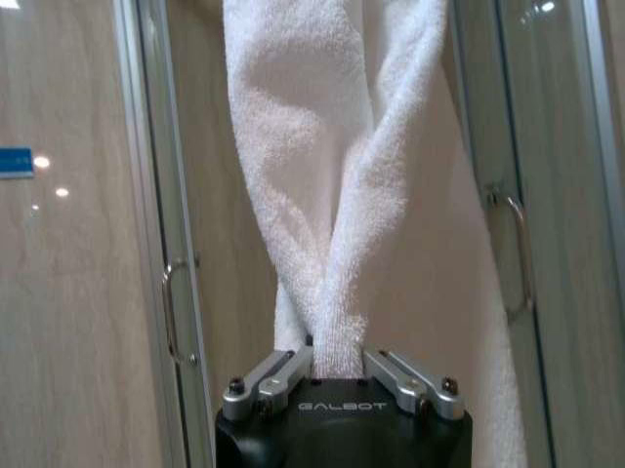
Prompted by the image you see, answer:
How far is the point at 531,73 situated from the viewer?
0.819 metres

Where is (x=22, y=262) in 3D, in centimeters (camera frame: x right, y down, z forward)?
(-77.9, 4.4, 84.0)

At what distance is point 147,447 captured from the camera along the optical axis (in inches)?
37.25

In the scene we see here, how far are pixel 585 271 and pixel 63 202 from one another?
4.503 ft

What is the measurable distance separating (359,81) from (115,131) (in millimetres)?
1010

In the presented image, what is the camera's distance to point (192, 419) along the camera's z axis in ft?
2.091

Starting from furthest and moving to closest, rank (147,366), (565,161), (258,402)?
(147,366) > (565,161) > (258,402)

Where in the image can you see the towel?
[332,165]

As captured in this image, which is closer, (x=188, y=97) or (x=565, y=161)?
(x=565, y=161)

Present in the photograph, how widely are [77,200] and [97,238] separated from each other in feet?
0.311

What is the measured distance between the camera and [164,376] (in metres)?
0.902

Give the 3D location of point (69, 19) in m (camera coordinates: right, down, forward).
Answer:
(-0.728, -0.488, 0.934)

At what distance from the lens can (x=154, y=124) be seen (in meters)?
0.657

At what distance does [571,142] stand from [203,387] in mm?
931

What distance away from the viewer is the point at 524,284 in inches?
19.16

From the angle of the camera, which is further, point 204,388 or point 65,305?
point 65,305

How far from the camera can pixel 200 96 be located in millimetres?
1107

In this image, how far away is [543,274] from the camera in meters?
0.846
